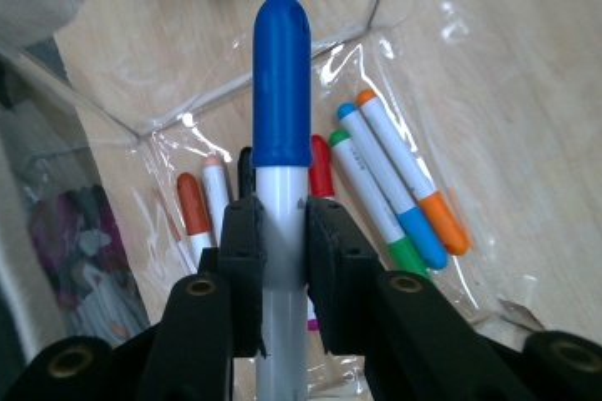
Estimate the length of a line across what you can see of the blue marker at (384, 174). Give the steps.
True span ~ 13.3 cm
Edges: (341, 107), (443, 268)
Span in the image = sqrt((443 - 341)**2 + (268 - 107)**2) = 191 px
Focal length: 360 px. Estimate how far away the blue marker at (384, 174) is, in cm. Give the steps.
Depth = focal length * true span / span in the image = 360 * 13.3 / 191 = 25.1 cm
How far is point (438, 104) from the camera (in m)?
0.27
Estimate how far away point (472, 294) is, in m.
0.26
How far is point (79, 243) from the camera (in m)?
0.30
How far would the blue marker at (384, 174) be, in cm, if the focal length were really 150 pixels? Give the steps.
Depth = focal length * true span / span in the image = 150 * 13.3 / 191 = 10.4 cm
